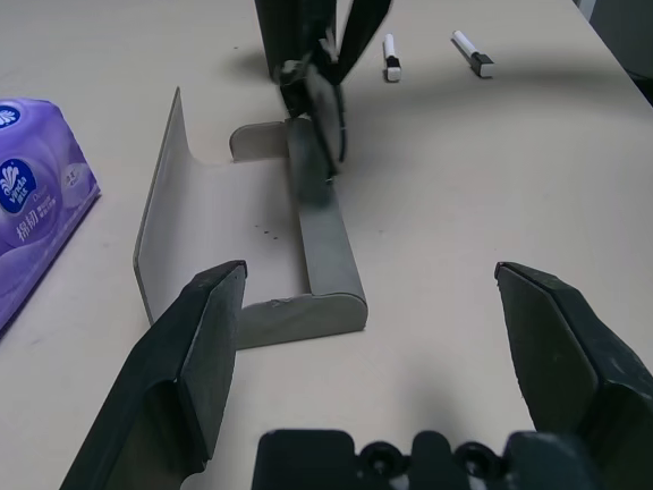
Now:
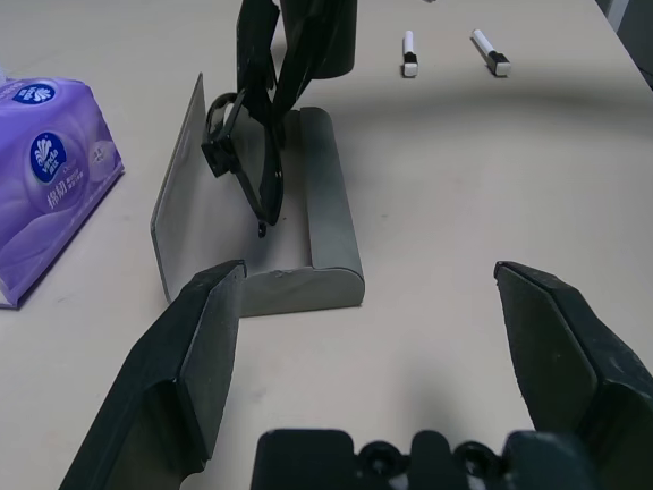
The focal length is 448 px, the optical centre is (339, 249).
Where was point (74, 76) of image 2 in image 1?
[39, 96]
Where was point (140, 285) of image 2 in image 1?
[123, 319]
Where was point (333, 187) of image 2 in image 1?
[327, 204]
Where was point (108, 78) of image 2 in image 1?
[78, 94]
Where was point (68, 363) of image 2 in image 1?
[48, 413]
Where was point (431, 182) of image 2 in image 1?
[425, 191]
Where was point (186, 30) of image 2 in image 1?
[158, 40]
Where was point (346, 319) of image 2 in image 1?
[349, 346]
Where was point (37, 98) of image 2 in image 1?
[1, 121]
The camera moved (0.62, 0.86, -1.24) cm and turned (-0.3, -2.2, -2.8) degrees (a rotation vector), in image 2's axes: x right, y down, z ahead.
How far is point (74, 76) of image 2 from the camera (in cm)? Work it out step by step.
Match in image 1: (39, 96)
Lens distortion: small
Without the rotation = (39, 96) rotated by (0.3, 2.2, 2.8) degrees = (70, 83)
Disparity in y = 83 − 76 = 7 px, too small to triangulate
Depth ≈ 42.7 cm
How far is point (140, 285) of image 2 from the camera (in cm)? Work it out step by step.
Match in image 1: (123, 319)
Lens distortion: small
Without the rotation = (123, 319) rotated by (0.3, 2.2, 2.8) degrees = (141, 305)
Disparity in y = 305 − 285 = 20 px
Pixels from centre = 305 − 249 = 56 px
Depth = (focal length × move down − pixels from centre × move ahead) ÷ disparity = (448 × 0.86 − 56 × (-1.24)) ÷ 20 = (385.28 − (-69.44)) ÷ 20 = 454.72 ÷ 20 = 22.7 cm
